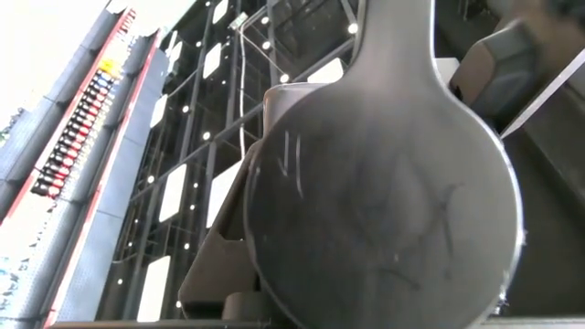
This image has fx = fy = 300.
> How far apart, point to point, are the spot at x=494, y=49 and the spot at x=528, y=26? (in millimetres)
It's about 23 millimetres.
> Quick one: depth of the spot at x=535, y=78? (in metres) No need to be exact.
The camera is 0.18 metres from the spot at x=535, y=78.
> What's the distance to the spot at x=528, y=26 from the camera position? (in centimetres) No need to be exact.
18 centimetres, roughly.
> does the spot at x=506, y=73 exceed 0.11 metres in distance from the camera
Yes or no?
yes
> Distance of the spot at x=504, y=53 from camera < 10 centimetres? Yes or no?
no
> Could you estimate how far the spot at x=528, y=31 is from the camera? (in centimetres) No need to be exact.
Close to 18 centimetres.
